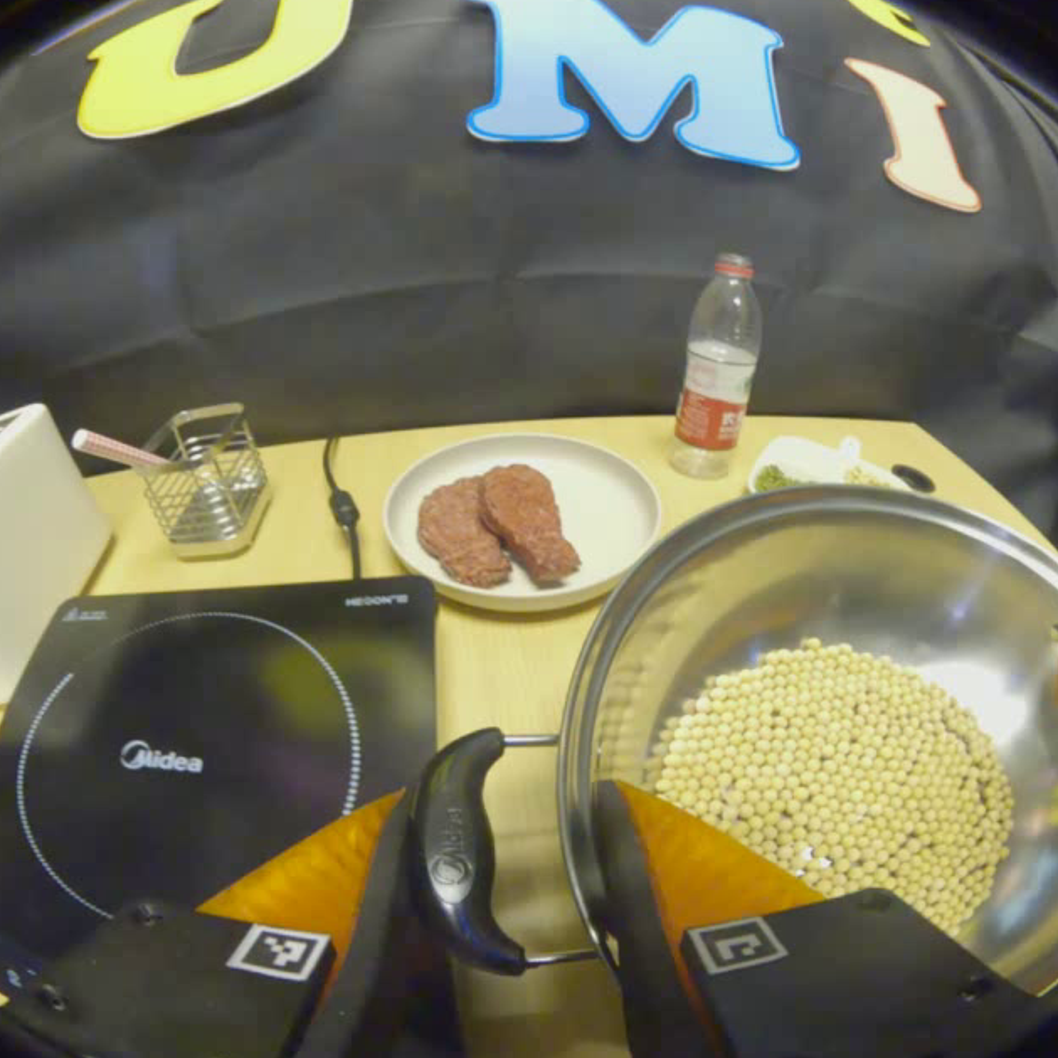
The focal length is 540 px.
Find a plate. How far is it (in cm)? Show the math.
Position in the image: (601, 488)
Endpoints: (384, 522), (660, 522)
Apparent size = 660 - 384 = 276 px
Real size: about 22.0 cm
Depth = focal length * real size / apparent size = 540 * 22.0 / 276 = 43.0 cm
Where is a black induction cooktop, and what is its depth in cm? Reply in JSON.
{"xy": [219, 715], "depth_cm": 24.1}
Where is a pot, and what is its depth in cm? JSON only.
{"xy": [870, 567], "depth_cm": 22.8}
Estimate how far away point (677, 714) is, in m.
0.212
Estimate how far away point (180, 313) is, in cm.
43.7
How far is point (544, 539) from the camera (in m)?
0.400
